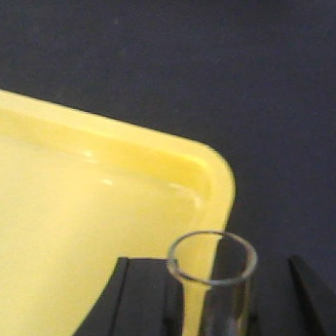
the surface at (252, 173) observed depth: 34.7 cm
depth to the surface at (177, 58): 41.4 cm
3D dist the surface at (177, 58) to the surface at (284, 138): 12.1 cm
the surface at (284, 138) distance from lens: 36.0 cm
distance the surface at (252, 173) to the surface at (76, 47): 20.0 cm
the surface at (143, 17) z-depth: 44.5 cm
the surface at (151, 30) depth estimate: 43.5 cm
